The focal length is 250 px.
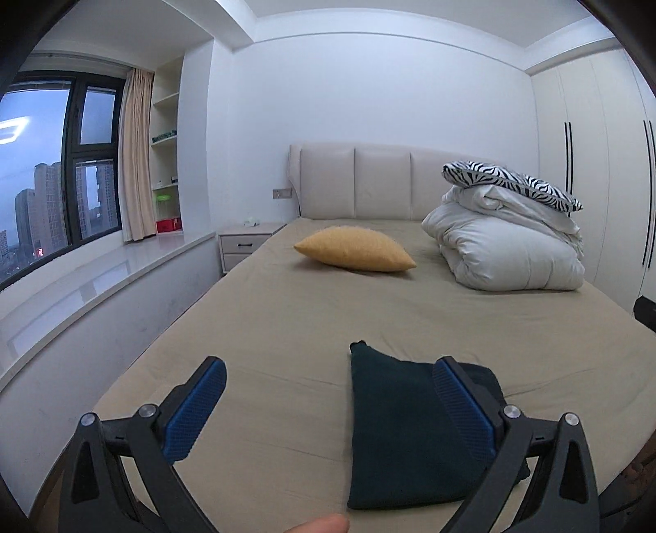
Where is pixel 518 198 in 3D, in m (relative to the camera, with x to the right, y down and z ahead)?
(0.641, -0.284, 0.630)

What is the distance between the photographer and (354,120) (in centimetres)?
187.4

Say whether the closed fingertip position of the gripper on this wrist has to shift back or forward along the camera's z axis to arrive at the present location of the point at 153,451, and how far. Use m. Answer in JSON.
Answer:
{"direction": "back", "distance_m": 0.084}

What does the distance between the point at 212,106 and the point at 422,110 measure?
190.2cm

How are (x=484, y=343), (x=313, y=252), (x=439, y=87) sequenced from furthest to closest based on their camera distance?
(x=439, y=87) → (x=313, y=252) → (x=484, y=343)

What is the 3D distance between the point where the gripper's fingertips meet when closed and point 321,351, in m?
0.36

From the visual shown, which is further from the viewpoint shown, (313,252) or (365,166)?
(365,166)

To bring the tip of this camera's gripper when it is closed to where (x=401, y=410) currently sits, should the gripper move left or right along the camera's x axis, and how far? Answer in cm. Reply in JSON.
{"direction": "right", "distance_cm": 11.0}

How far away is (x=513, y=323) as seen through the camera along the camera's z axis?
0.52m

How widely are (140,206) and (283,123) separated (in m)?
1.69

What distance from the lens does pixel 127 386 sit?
340mm

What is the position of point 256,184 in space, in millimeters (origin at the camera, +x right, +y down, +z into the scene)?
(-689, -953, 2223)

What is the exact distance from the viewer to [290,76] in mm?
1765

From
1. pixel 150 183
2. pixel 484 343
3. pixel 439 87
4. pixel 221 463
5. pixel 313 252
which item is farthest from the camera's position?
pixel 150 183

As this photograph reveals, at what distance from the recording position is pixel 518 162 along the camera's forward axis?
170.8 cm

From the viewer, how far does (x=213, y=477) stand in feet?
0.72

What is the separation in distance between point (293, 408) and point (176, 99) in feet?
9.61

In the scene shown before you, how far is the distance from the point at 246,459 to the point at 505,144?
9.094ft

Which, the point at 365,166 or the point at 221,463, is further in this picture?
the point at 365,166

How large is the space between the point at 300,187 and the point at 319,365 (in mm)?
1875

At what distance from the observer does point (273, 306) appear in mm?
645

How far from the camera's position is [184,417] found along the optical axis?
0.07m

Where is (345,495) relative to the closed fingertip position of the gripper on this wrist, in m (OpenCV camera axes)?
(0.020, 0.211, 0.085)

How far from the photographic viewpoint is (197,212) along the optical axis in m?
2.05

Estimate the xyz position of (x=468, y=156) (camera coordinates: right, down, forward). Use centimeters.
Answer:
(121.5, -109.5, 173.3)

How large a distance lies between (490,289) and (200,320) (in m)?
0.84

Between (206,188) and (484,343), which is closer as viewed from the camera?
(484,343)
